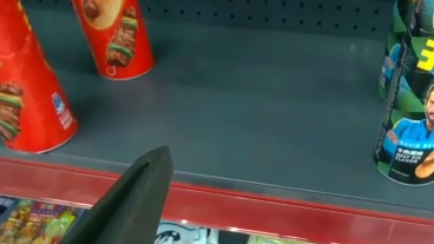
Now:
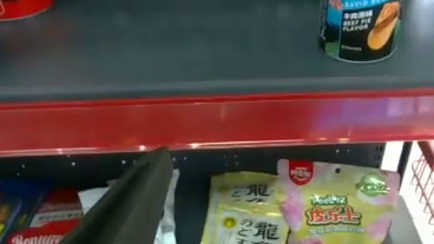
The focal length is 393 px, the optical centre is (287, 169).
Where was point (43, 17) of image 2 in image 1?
[144, 78]
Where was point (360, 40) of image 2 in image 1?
[408, 170]
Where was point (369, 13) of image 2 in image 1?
[420, 153]
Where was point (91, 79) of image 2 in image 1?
[177, 159]
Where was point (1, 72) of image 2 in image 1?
[108, 138]
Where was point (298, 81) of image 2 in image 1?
[348, 196]
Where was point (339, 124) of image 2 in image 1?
[377, 237]
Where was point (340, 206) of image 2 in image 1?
out of view
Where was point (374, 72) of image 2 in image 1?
[416, 198]
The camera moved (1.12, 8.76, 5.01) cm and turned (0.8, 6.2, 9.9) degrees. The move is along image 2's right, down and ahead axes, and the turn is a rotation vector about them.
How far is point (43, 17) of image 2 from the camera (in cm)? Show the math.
Same point in image 1: (144, 78)
Lens distortion: small
Without the rotation = (144, 78) rotated by (-0.8, -6.2, -9.9) degrees = (80, 110)
Parallax in y = 110 - 17 = 93 px
Pixels from centre = 110 - 169 = -59 px
Depth = (focal length · move down - pixels from centre · move ahead) / parallax = (393 · 8.76 - (-59) · 5.01) / 93 = (3442.68 - (-295.59)) / 93 = 3738.27 / 93 = 40.2 cm
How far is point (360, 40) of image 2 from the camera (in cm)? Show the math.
Same point in image 1: (408, 170)
Lens distortion: small
Without the rotation = (408, 170) rotated by (-0.8, -6.2, -9.9) degrees = (362, 159)
Parallax in y = 159 - 40 = 119 px
Pixels from centre = 159 - 169 = -10 px
Depth = (focal length · move down - pixels from centre · move ahead) / parallax = (393 · 8.76 - (-10) · 5.01) / 119 = (3442.68 - (-50.1)) / 119 = 3492.78 / 119 = 29.4 cm
